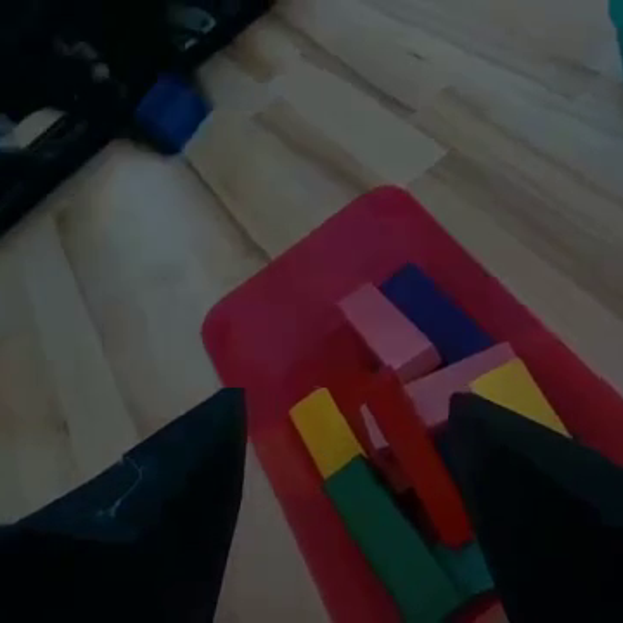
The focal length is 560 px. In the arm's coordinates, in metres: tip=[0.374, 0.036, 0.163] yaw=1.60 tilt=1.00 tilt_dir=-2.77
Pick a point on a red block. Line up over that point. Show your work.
Red block: at (402, 424)
Going straight down, the gripper lands at: (511, 549)
Error right in the picture ≈ -0.027 m
Error up in the picture ≈ 0.043 m
Picture right, in the arm's axes = (cos(yaw), sin(yaw)) = (cos(1.60), sin(1.60)) = (-0.029, 1.000)
Picture up, in the arm's axes = (-sin(yaw), cos(yaw)) = (-1.000, -0.029)
Move = error right × picture right + error up × picture up = -0.027 × (-0.029, 1.000) + 0.043 × (-1.000, -0.029) = (-0.042, -0.028) m
Goal = tip + move = (0.374, 0.036) + (-0.042, -0.028) = (0.332, 0.008) m
Distance to move = √((-0.042)² + (-0.028)²) = 0.050 m
Already lined up (within 0.02 m)? 0.050 ≥ 0.02, so no
